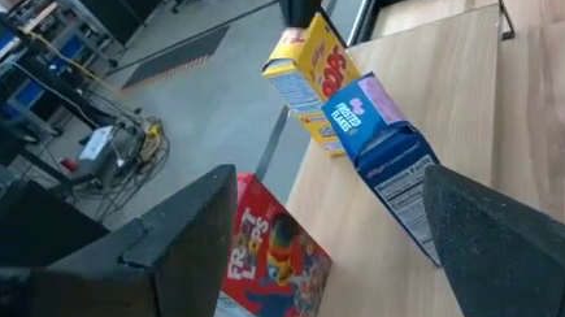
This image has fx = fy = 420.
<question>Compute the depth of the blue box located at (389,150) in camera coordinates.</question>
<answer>9.0 inches</answer>
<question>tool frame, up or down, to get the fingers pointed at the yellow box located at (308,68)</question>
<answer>down</answer>
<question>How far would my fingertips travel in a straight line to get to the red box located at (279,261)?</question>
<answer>8.0 inches</answer>
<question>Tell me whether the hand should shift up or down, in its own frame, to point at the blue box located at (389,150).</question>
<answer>down</answer>
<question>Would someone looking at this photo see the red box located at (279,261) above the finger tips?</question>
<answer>no</answer>
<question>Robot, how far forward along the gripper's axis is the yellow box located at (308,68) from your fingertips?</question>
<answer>10.1 inches</answer>
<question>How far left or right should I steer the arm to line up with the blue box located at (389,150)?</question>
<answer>1.6 inches to the right</answer>
